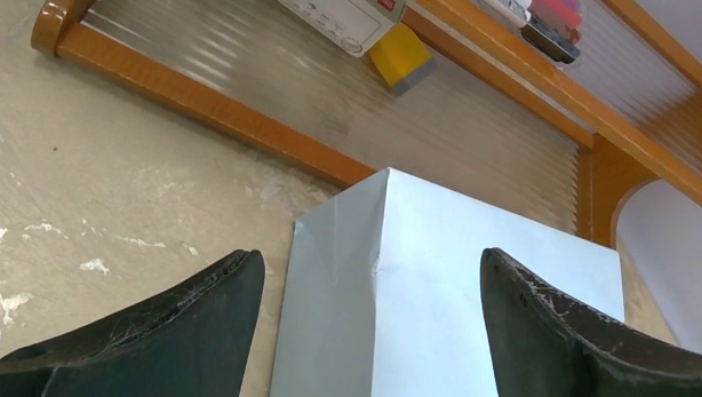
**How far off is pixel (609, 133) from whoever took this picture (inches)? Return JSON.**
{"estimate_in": 11.9}

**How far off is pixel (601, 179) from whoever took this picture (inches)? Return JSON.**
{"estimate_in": 20.1}

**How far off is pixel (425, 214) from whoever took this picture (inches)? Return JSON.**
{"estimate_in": 10.2}

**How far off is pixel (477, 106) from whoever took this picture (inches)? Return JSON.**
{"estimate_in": 18.5}

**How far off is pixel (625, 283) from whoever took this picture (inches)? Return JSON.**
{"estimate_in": 21.0}

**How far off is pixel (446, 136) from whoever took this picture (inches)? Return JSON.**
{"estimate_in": 17.3}

